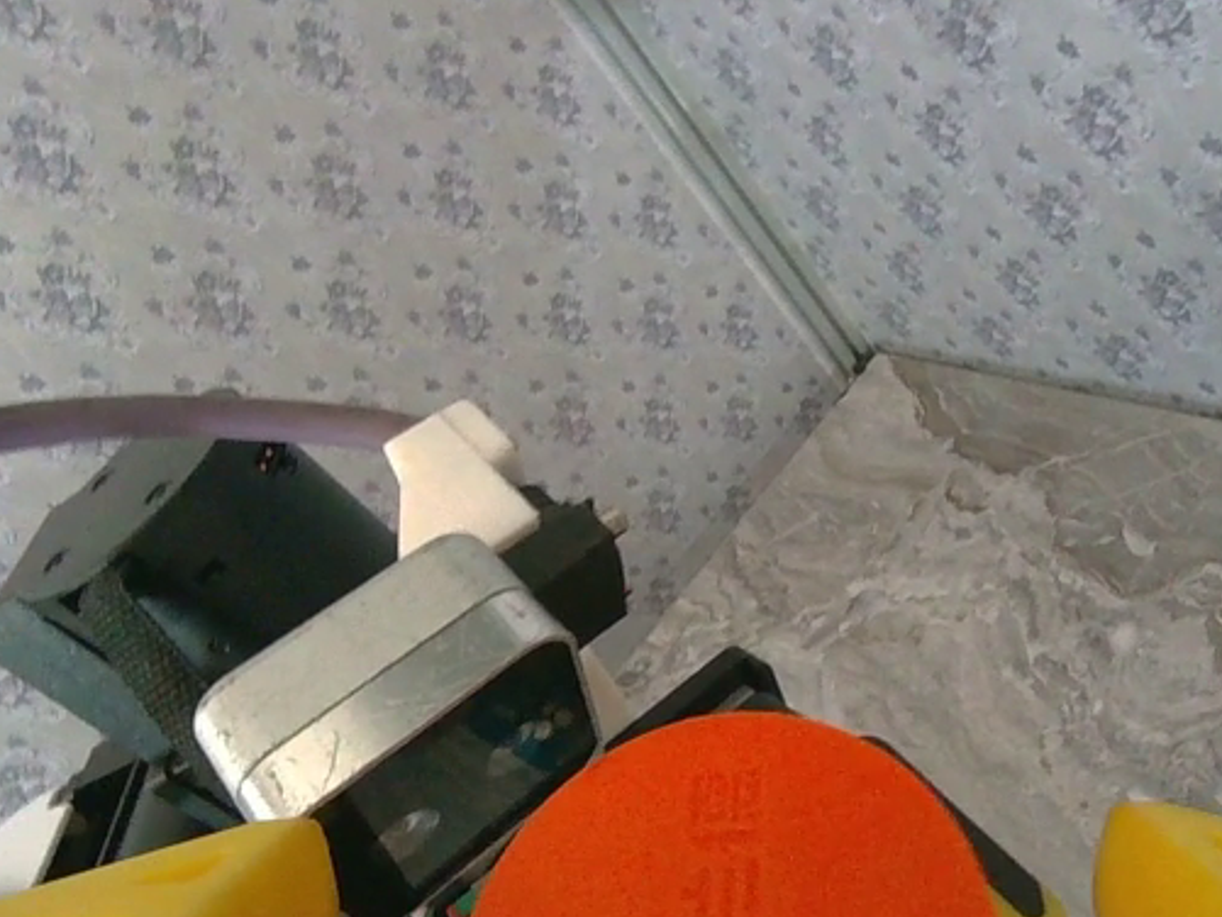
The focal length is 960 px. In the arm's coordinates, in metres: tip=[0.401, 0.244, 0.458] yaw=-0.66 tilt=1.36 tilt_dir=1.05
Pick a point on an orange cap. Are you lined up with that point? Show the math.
Orange cap: pixel (745, 898)
Going straight down, the gripper lands at: (714, 856)
Gap right in the image: about 0.008 m
Gap up in the image: about -0.010 m
Image right, in the arm's axes = (cos(yaw), sin(yaw)) = (cos(-0.66), sin(-0.66)) = (0.790, -0.613)
Image up, in the arm's axes = (-sin(yaw), cos(yaw)) = (0.613, 0.790)
Move = gap right * image right + gap up * image up = 0.008 * (0.790, -0.613) + (-0.010) * (0.613, 0.790) = (0.000, -0.013) m
Goal = tip + move = (0.401, 0.244) + (0.000, -0.013) = (0.401, 0.231) m
Distance to move = sqrt(0.000^2 + (-0.013)^2) = 0.013 m
Lined up (within 0.02 m)? 0.013 < 0.02, so yes
